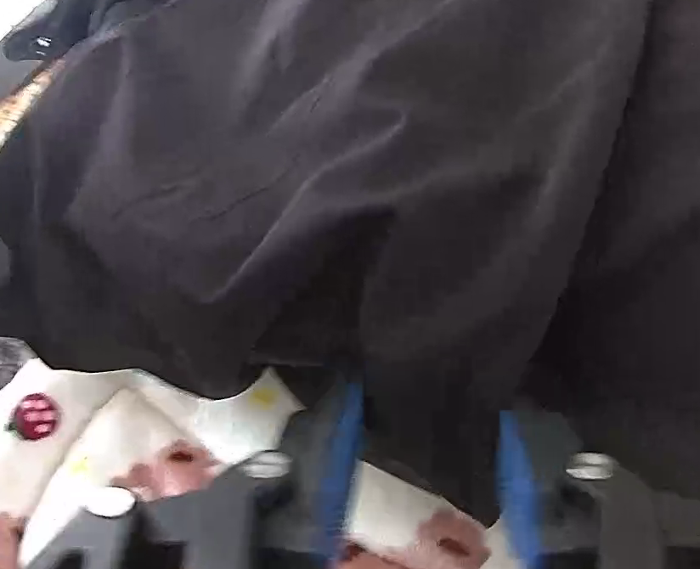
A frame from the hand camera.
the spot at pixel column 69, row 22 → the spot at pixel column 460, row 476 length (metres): 0.38
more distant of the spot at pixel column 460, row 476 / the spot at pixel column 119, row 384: spot at pixel column 119, row 384
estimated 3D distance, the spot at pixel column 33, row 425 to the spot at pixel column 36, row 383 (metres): 0.03
